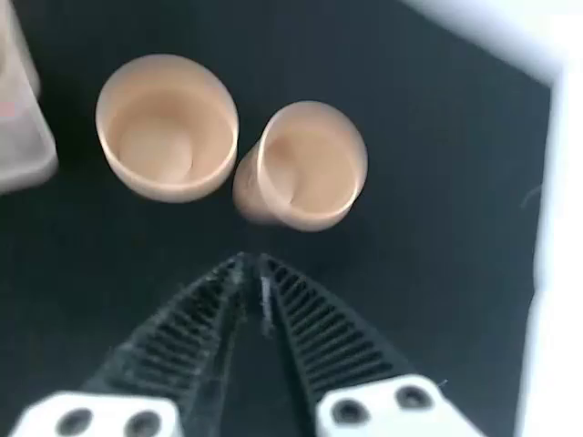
1. Give me the depth of the spot at (60, 296). Answer in m.
0.280
2. Say the depth of the spot at (393, 325). Answer in m.
0.385
3. Does the spot at (15, 335) or the spot at (455, 210) sit farther from the camera?
spot at (455, 210)
4. Do you think the spot at (152, 77) or the spot at (314, 392) is closer to the camera?
spot at (314, 392)
